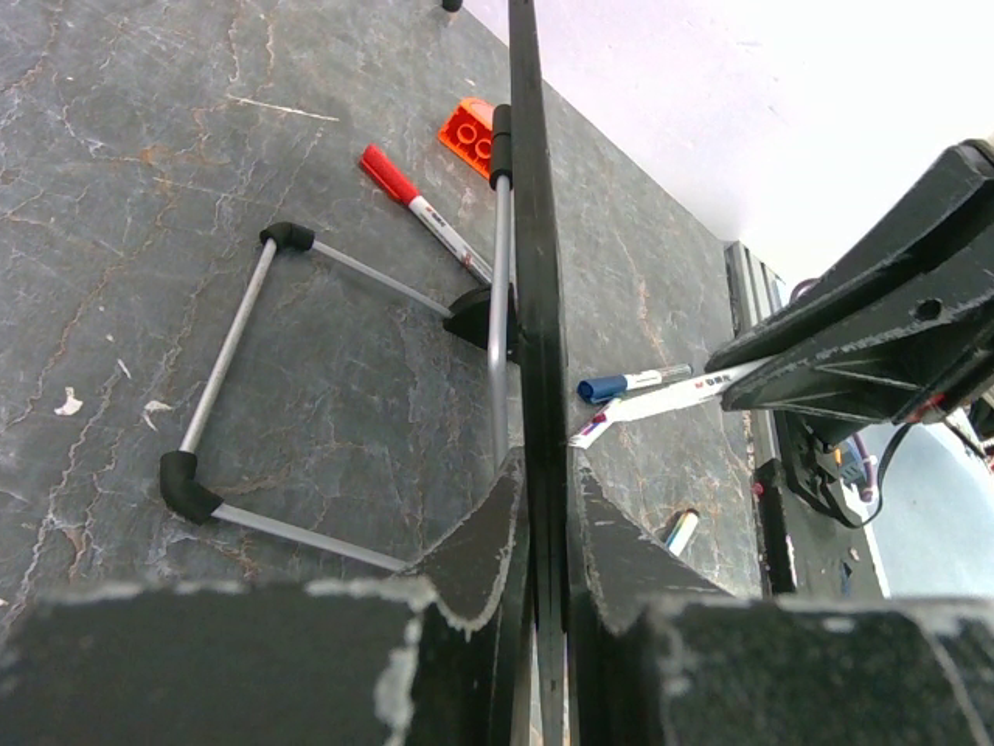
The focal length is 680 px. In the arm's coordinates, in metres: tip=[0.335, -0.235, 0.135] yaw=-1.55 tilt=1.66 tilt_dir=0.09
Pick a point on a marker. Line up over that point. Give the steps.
Marker: at (373, 162)
Going straight down, the gripper lands at: (323, 659)
Error right in the picture ≈ -0.048 m (as if seen from straight overhead; perspective puts the point's pixel right of the landing spot)
Error up in the picture ≈ 0.277 m
Picture right, in the arm's axes = (cos(yaw), sin(yaw)) = (cos(-1.55), sin(-1.55)) = (0.021, -1.000)
Picture up, in the arm's axes = (-sin(yaw), cos(yaw)) = (1.000, 0.021)
Move = error right · picture right + error up · picture up = -0.048 · (0.021, -1.000) + 0.277 · (1.000, 0.021) = (0.276, 0.054) m
Goal = tip + move = (0.335, -0.235) + (0.276, 0.054) = (0.611, -0.181) m
Distance to move = √(0.276² + 0.054²) = 0.281 m
Already lined up (within 0.02 m)? 0.281 ≥ 0.02, so no
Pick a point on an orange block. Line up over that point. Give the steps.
Orange block: at (465, 132)
Going straight down, the gripper lands at: (323, 659)
Error right in the picture ≈ 0.000 m
Error up in the picture ≈ 0.371 m
Picture right, in the arm's axes = (cos(yaw), sin(yaw)) = (cos(-1.55), sin(-1.55)) = (0.021, -1.000)
Picture up, in the arm's axes = (-sin(yaw), cos(yaw)) = (1.000, 0.021)
Move = error right · picture right + error up · picture up = 0.000 · (0.021, -1.000) + 0.371 · (1.000, 0.021) = (0.371, 0.008) m
Goal = tip + move = (0.335, -0.235) + (0.371, 0.008) = (0.706, -0.227) m
Distance to move = √(0.371² + 0.008²) = 0.371 m
Already lined up (within 0.02 m)? 0.371 ≥ 0.02, so no
